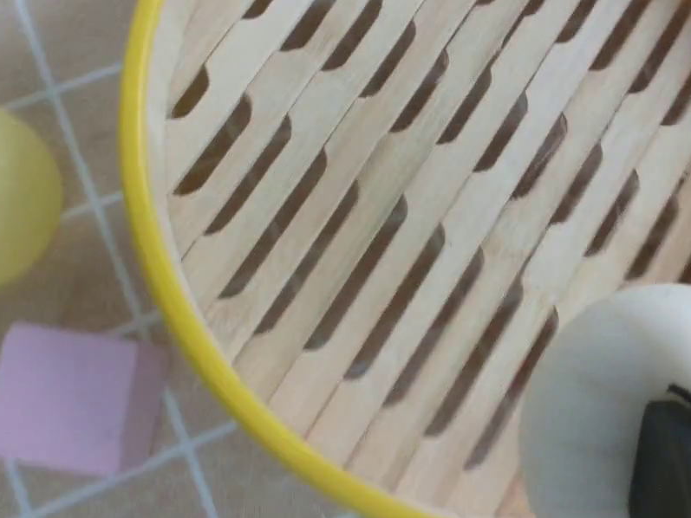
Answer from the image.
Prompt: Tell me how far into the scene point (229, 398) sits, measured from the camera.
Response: 17.8 cm.

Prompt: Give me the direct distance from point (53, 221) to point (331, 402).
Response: 9.8 cm.

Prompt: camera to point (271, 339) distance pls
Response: 20.9 cm.

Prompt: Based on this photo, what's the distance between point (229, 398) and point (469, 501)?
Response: 7.2 cm.

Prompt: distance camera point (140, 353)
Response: 21.0 cm.

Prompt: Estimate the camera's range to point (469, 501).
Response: 20.4 cm.

